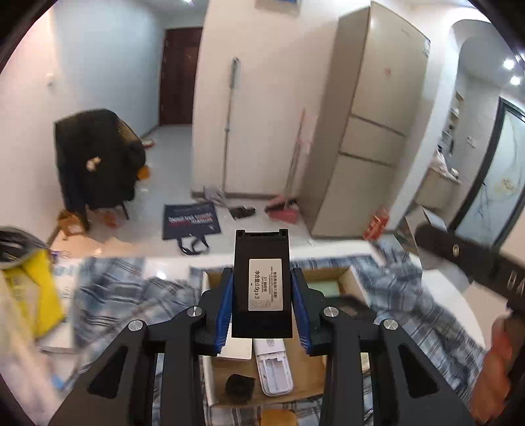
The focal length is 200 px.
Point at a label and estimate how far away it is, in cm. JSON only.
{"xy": [265, 274], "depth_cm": 11.4}
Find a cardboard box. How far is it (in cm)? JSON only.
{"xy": [307, 369], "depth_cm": 21.4}
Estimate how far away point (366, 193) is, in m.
1.315
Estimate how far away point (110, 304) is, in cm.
21.5
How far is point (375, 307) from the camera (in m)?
0.301
